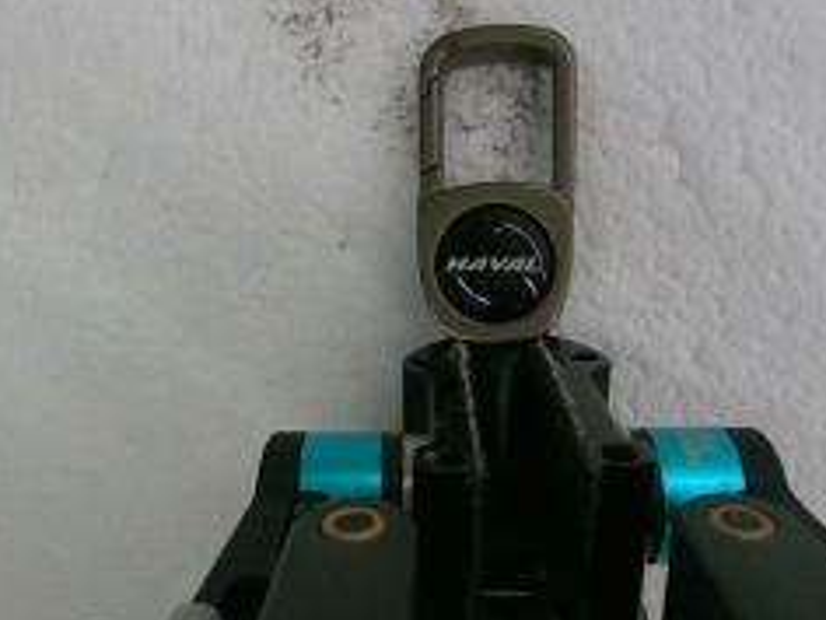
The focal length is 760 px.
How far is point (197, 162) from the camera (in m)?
0.112
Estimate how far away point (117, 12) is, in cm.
11.1
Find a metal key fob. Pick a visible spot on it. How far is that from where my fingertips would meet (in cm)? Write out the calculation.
Where the fingertips would meet: pixel (478, 432), depth ≈ 11.2 cm
Metal key fob: pixel (495, 225), depth ≈ 8.3 cm
Forward = object depth − fingertip depth = 8.3 − 11.2 = -2.9 cm
Right of the fingertips ≈ 0.0 cm
Down from the fingertips ≈ -2.5 cm
Total distance = √(forward² + right² + down²) = √((-2.9)² + 0.0² + (-2.5)²) = 3.8 cm
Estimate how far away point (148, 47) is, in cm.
11.1
